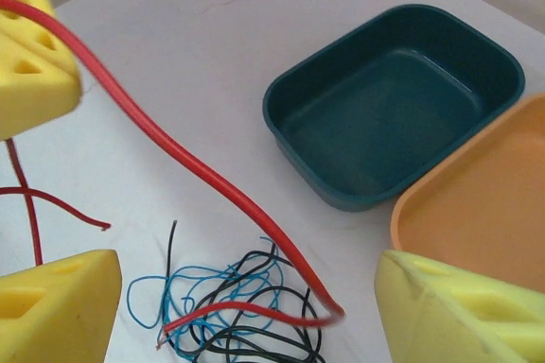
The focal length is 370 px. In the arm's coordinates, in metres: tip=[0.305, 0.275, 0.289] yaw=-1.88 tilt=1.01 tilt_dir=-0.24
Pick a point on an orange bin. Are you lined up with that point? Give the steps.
Orange bin: at (482, 212)
Spot straight below the gripper: (279, 333)
Offset right in the picture ≈ 0.198 m
Offset up in the picture ≈ 0.103 m
Picture right, in the arm's axes = (cos(yaw), sin(yaw)) = (cos(-1.88), sin(-1.88)) = (-0.304, -0.953)
Picture up, in the arm's axes = (-sin(yaw), cos(yaw)) = (0.953, -0.304)
Move = offset right · picture right + offset up · picture up = 0.198 · (-0.304, -0.953) + 0.103 · (0.953, -0.304) = (0.038, -0.220) m
Goal = tip + move = (0.305, 0.275) + (0.038, -0.220) = (0.343, 0.055) m
Distance to move = √(0.038² + (-0.220)²) = 0.223 m
Lined up (within 0.02 m)? 0.223 ≥ 0.02, so no
